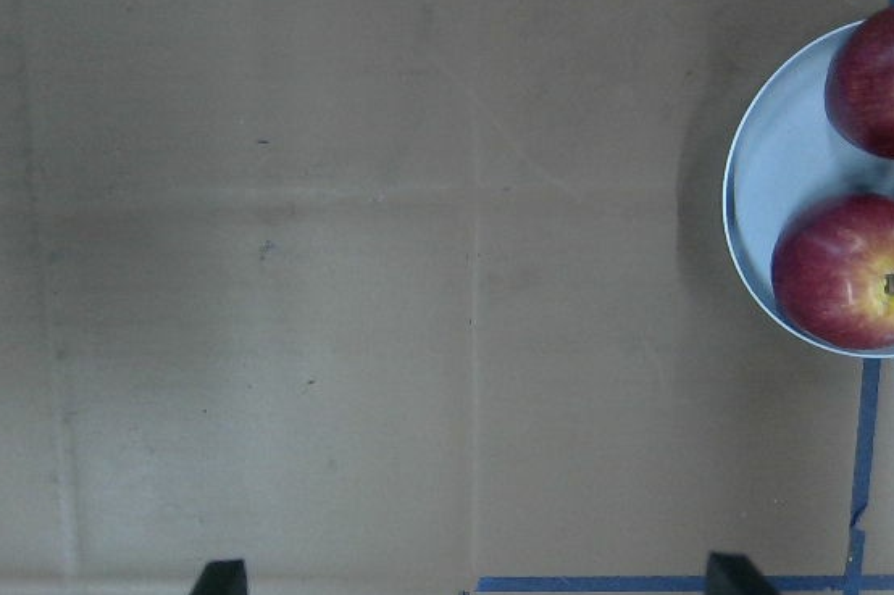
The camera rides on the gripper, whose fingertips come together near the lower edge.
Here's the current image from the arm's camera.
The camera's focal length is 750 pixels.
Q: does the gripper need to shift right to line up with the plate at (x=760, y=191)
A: yep
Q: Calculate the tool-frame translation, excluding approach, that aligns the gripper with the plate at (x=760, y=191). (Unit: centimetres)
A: Right by 17.7 cm; up by 9.5 cm.
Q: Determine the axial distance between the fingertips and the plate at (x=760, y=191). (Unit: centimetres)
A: About 27.0 cm.
